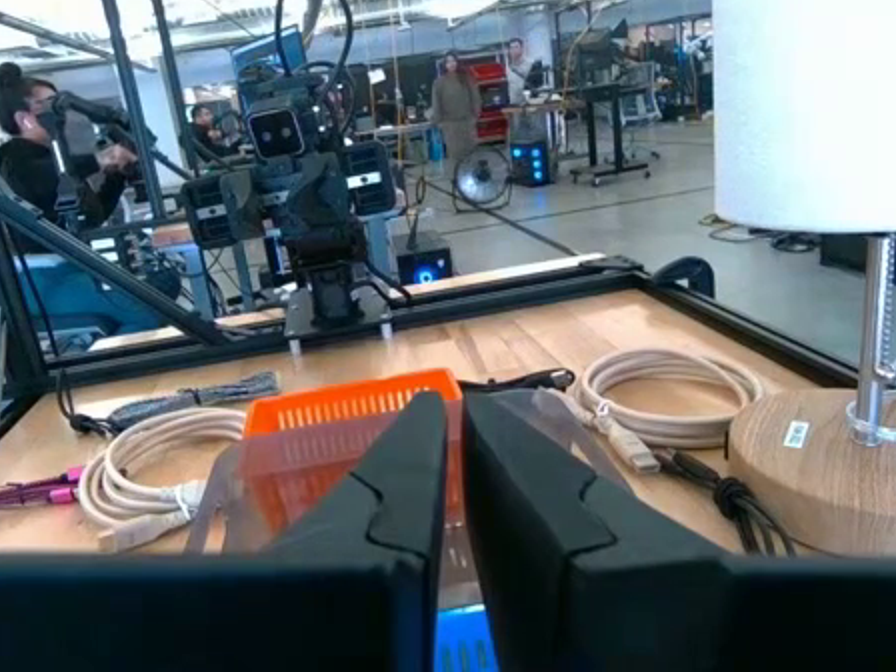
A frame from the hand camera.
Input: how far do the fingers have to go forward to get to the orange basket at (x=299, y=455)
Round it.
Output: 23 cm
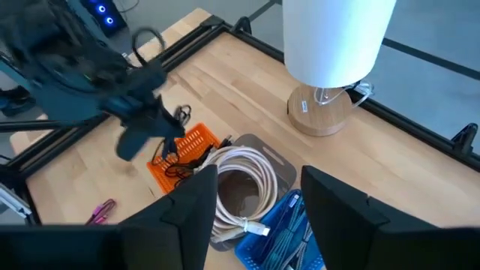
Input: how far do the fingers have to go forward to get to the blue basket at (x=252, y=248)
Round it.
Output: 24 cm
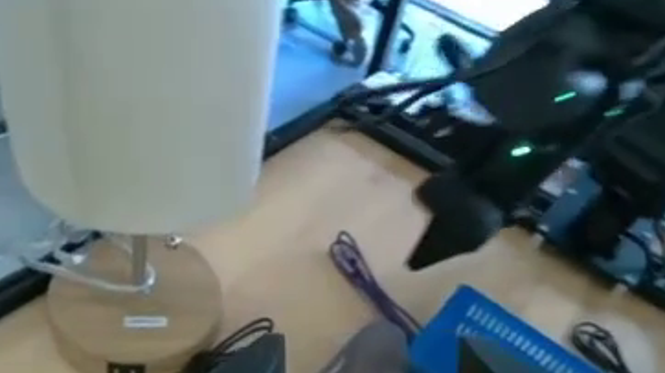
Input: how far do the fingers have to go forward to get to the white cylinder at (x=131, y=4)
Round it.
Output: 18 cm
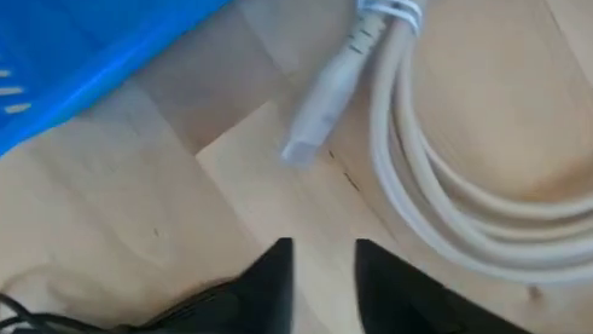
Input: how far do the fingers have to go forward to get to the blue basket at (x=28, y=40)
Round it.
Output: 6 cm
